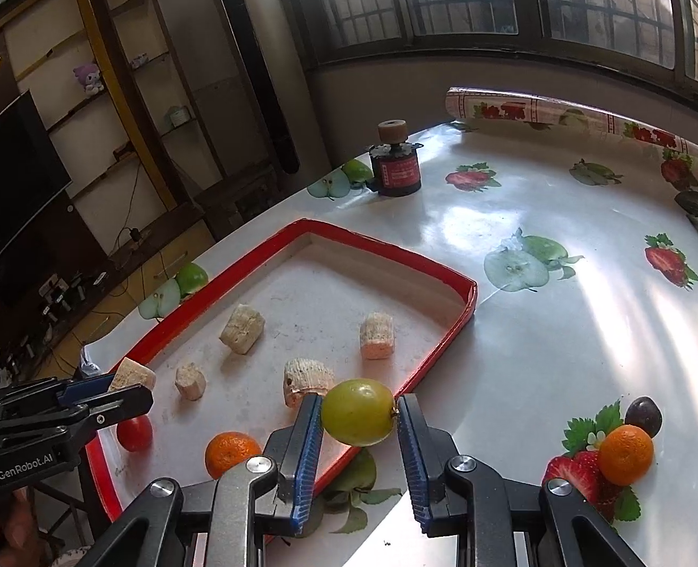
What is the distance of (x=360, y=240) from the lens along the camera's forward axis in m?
0.29

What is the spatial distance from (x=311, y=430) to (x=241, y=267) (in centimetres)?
24.3

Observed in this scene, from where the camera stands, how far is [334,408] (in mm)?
108

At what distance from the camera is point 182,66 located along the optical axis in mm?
1397

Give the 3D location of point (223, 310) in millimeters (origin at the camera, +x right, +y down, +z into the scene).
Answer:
(-122, 24, 301)

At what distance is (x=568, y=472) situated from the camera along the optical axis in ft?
0.44

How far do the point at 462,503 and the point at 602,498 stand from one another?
143mm

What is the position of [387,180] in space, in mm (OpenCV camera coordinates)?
(46, -126, 383)

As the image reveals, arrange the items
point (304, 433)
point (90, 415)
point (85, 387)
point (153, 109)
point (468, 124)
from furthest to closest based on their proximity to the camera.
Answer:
point (153, 109)
point (468, 124)
point (85, 387)
point (90, 415)
point (304, 433)

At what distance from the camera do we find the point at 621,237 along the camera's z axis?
257mm

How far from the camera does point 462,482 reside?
68mm

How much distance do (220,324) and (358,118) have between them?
72.09 inches

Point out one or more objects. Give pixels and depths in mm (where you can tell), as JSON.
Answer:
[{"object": "green grape-like fruit", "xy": [358, 412], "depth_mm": 105}, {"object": "dark plum", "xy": [642, 414]}, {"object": "cork", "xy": [393, 132], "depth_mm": 346}]

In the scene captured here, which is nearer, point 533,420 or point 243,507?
point 243,507

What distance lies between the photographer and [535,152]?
428mm

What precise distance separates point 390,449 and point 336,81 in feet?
6.65

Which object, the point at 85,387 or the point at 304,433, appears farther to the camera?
the point at 85,387

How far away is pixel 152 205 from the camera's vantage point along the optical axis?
69.89 inches
